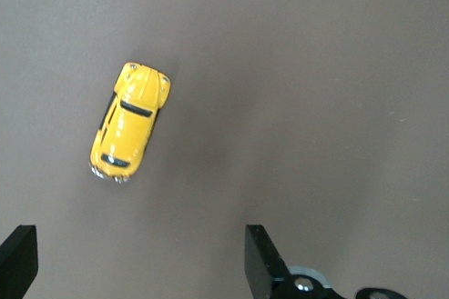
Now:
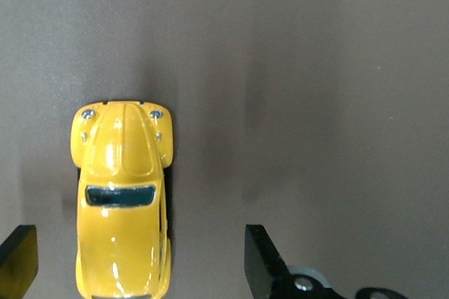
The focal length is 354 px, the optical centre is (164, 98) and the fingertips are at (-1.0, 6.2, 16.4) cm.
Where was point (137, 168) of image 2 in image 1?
[147, 100]
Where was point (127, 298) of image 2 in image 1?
[116, 159]
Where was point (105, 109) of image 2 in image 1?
[140, 68]
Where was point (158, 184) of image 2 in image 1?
[154, 111]
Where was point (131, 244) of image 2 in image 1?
[131, 131]
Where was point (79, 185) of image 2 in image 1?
[116, 98]
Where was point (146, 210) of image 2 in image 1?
[145, 119]
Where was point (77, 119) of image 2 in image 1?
[126, 67]
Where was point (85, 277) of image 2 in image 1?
[101, 142]
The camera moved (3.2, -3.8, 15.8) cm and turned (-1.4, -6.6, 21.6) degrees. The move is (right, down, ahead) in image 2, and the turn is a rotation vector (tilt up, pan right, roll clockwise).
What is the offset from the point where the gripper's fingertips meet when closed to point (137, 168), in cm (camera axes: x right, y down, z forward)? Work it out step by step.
In image 1: (147, 100)
Lens distortion: small
With the camera's turn undone = (147, 100) rotated by (1.4, 6.6, -21.6) degrees = (187, 90)
Parallax in y = 90 − 168 = -78 px
Pixels from centre = 90 − 98 = -8 px
Depth = (focal length × move down − pixels from centre × move ahead) ÷ parallax = (354 × (-3.8) − (-8) × 15.8) ÷ (-78) = (-1345.2 − (-126.4)) ÷ (-78) = -1218.8 ÷ (-78) = 15.6 cm
Right of the camera = (x − centre x) × depth ÷ focal length = (137 − 164) × 15.6 ÷ 354 = -1.2 cm
Down from the camera = (y − centre y) × depth ÷ focal length = (168 − 98) × 15.6 ÷ 354 = 3.1 cm
Offset = (right, down, depth) − fingertips = (-1.2, 3.1, 15.6) − (-1.0, 6.2, 16.4) = (-0.2, -3.1, -0.8) cm
Between the fingers? no
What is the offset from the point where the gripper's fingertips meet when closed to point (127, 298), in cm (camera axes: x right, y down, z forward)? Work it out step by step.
In image 1: (116, 159)
Lens distortion: small
With the camera's turn undone = (116, 159) rotated by (1.4, 6.6, -21.6) degrees = (180, 156)
Parallax in y = 156 − 298 = -142 px
Pixels from centre = 156 − 98 = 58 px
Depth = (focal length × move down − pixels from centre × move ahead) ÷ parallax = (354 × (-3.8) − 58 × 15.8) ÷ (-142) = (-1345.2 − 916.4) ÷ (-142) = -2261.6 ÷ (-142) = 15.9 cm
Right of the camera ≈ -1.7 cm
Down from the camera ≈ 9.1 cm
Offset = (right, down, depth) − fingertips = (-1.7, 9.1, 15.9) − (-1.0, 6.2, 16.4) = (-0.7, 2.9, -0.5) cm
Between the fingers? no
